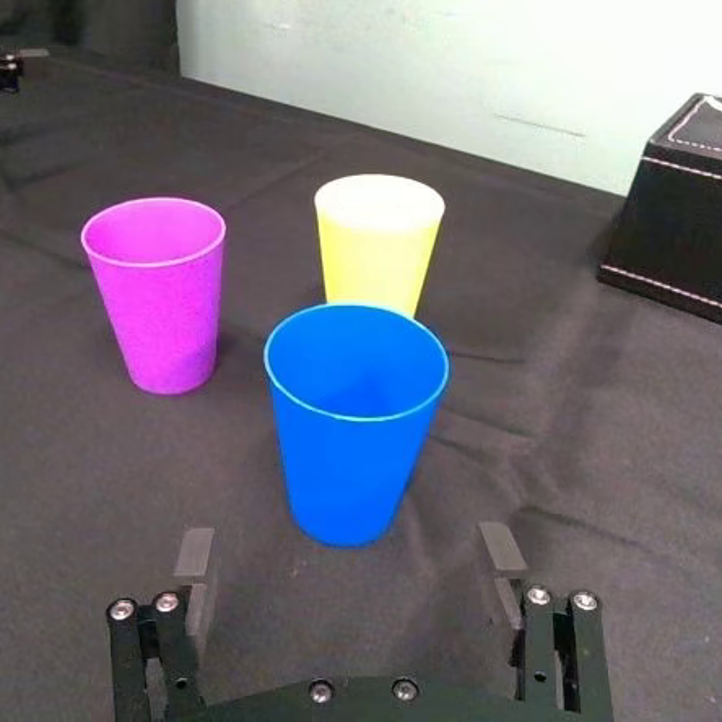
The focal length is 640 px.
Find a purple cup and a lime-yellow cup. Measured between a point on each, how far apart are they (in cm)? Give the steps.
Purple cup: at (153, 249), depth: about 32.0 cm
Lime-yellow cup: at (384, 270), depth: about 30.7 cm
Gap across the image: about 11.4 cm
Depth gap = 32.0 - 30.7 = 1.3 cm
Total distance = sqrt(gap across the image^2 + depth gap^2) = sqrt(11.4^2 + 1.3^2) = 11.5 cm
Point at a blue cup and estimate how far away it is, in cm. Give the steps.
Pixel: (355, 371)
Opposite edges: (296, 521), (377, 307)
Apparent span = sqrt((377 - 296)^2 + (521 - 307)^2) = 229 px
Physical span: about 9.2 cm
Distance from the camera = focal length * physical span / apparent span = 640 * 9.2 / 229 = 25.7 cm
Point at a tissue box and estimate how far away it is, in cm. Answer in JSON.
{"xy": [716, 226], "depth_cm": 36.1}
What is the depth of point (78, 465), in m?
0.284
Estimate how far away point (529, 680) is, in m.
0.135
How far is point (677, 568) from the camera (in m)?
0.253
